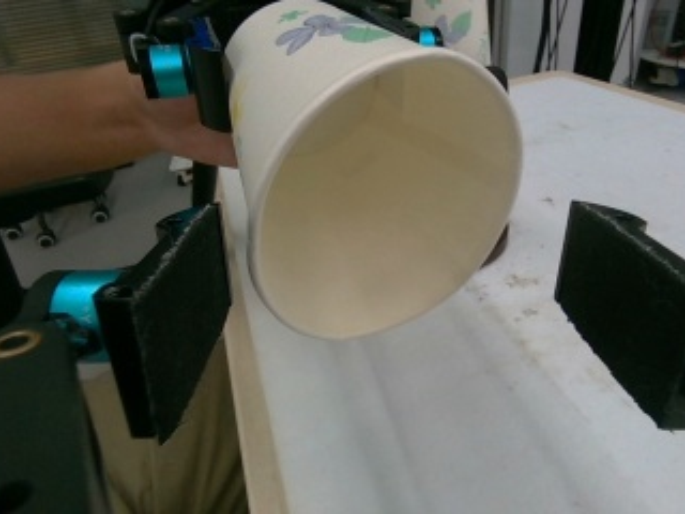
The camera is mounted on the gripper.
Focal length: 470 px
Would you say point (155,200) or point (478,307) is farther from the camera? Point (155,200).
distance from camera to point (170,118)? 0.25 m.
Find the distance between point (476,437) and the camera. 0.22 m.
Checking: how far is point (581,178) from point (302,63)? 0.38 m.
Tell me the distance from the camera to point (581,178). 0.41 m.
How much distance separates the camera from point (302,63)? 0.10 m.
What is the distance between the camera and point (262,108)? 0.10 m.
